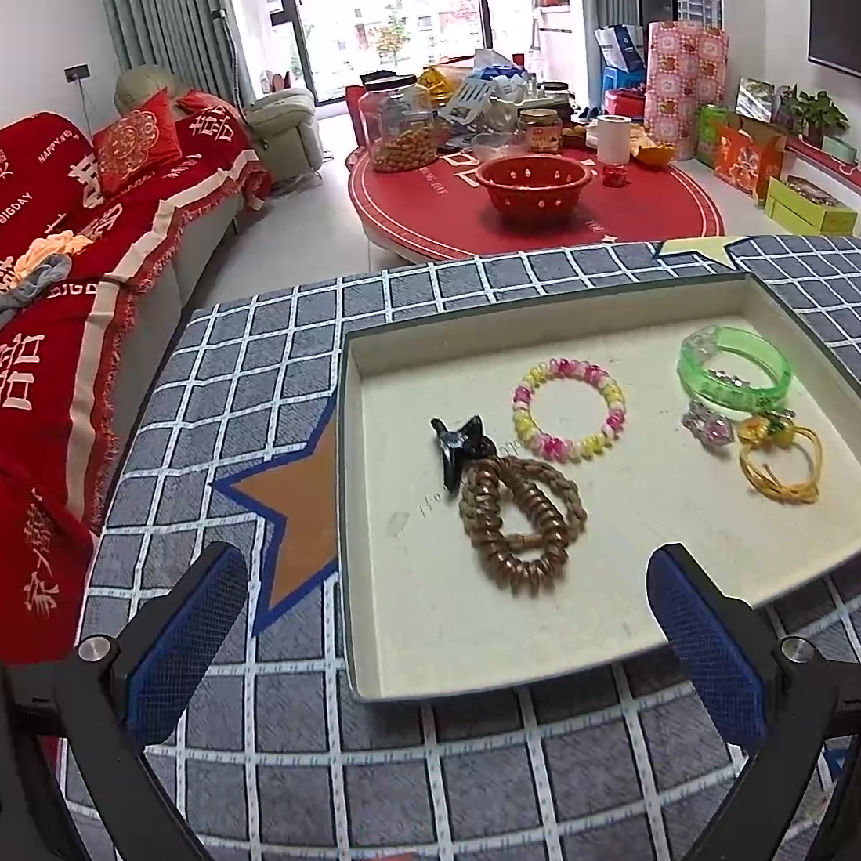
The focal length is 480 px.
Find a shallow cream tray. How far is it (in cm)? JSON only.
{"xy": [598, 616], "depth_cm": 18.2}
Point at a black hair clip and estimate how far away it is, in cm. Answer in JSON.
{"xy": [457, 447], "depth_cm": 23.3}
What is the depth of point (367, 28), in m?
3.283
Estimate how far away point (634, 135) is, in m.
0.891
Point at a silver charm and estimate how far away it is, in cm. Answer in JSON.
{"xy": [708, 423], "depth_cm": 23.1}
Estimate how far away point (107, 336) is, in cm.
80.4
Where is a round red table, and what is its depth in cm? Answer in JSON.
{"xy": [419, 206], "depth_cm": 80.4}
